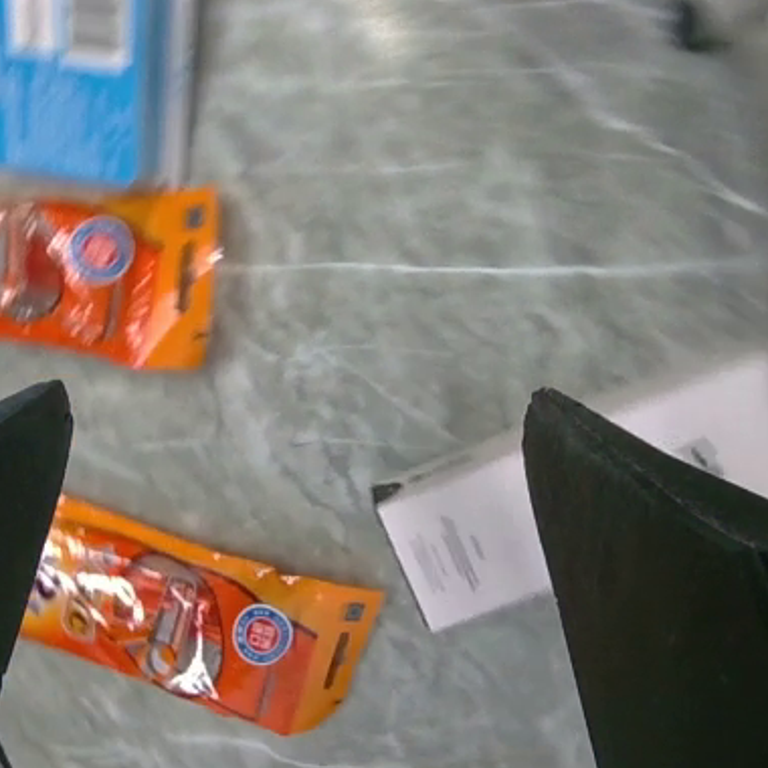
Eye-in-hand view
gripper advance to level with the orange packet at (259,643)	2.1 cm
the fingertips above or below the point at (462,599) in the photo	Above
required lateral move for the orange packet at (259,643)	Left
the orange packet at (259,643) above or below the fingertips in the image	Below
